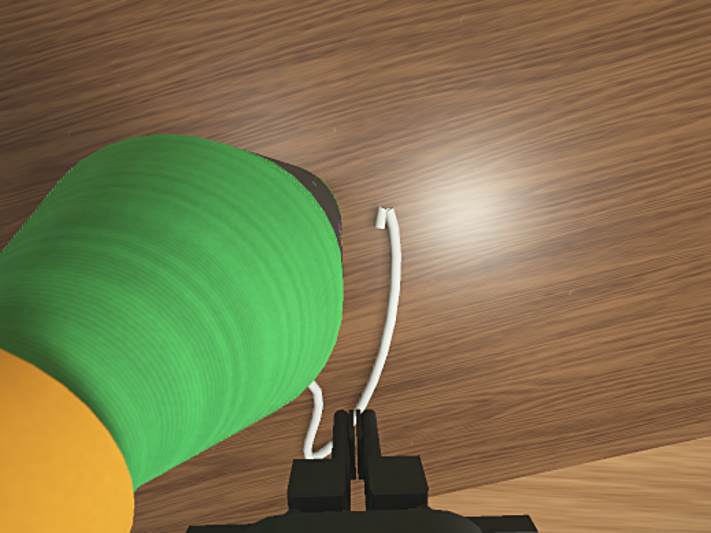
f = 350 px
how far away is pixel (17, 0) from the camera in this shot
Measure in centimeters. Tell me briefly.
Close to 18.9 centimeters.
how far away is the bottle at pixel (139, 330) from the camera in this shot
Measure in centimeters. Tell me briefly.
Close to 3.9 centimeters.
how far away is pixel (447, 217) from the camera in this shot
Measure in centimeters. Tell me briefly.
Close to 22.3 centimeters.
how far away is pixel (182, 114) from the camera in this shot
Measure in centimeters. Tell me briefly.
Close to 20.4 centimeters.
